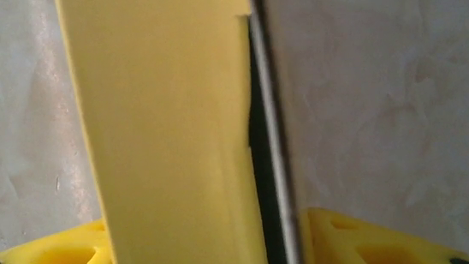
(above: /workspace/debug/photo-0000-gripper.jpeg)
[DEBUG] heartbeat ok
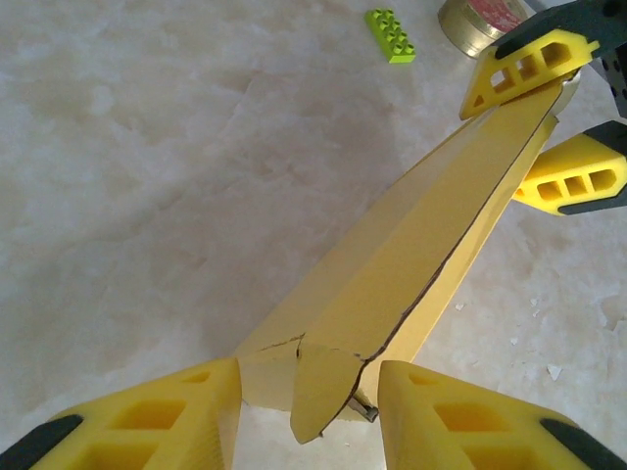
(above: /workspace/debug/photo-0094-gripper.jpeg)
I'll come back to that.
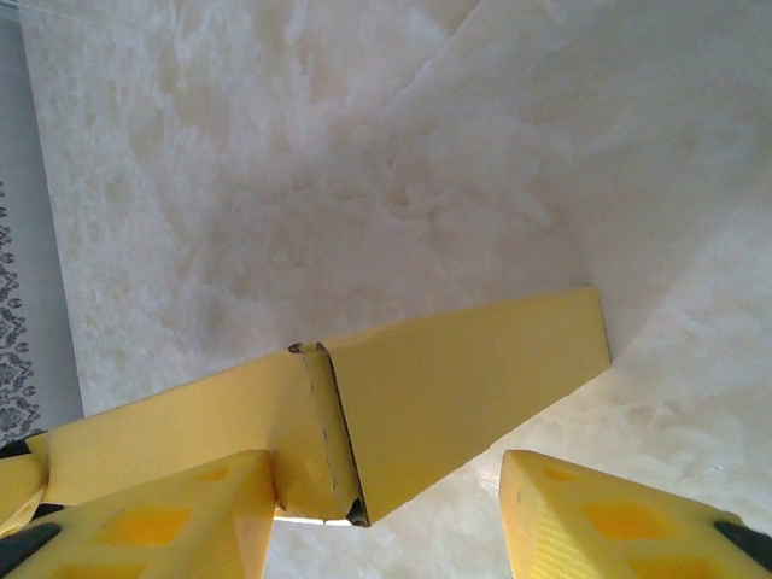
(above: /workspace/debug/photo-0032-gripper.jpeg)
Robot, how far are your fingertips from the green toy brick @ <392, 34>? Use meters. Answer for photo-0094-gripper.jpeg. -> The fingertips are 0.395m from the green toy brick @ <392, 34>.
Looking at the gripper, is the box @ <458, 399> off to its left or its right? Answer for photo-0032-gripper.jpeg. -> Right, no doubt.
